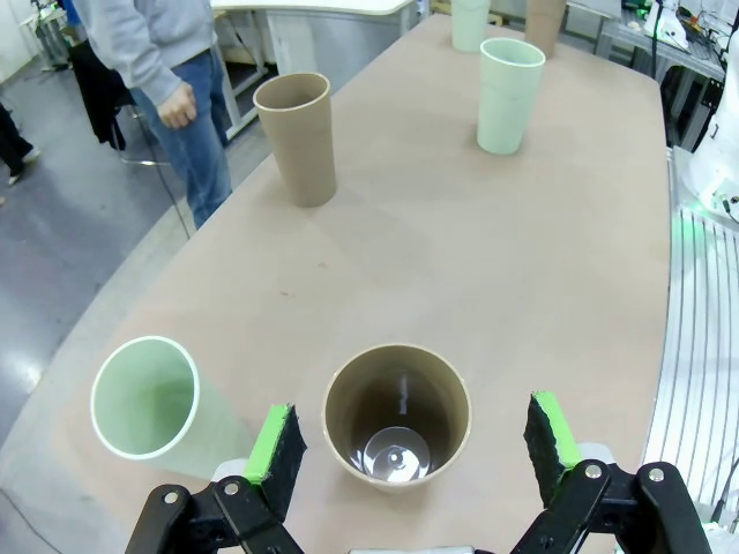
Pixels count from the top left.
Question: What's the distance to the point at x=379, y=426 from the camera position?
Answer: 14.0 inches.

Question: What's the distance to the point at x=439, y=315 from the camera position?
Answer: 17.6 inches.

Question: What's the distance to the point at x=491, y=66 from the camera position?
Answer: 18.6 inches.

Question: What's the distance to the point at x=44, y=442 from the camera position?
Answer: 47.7 inches.

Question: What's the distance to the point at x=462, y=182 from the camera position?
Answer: 22.0 inches.

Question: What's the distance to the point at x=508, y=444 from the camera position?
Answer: 14.3 inches.

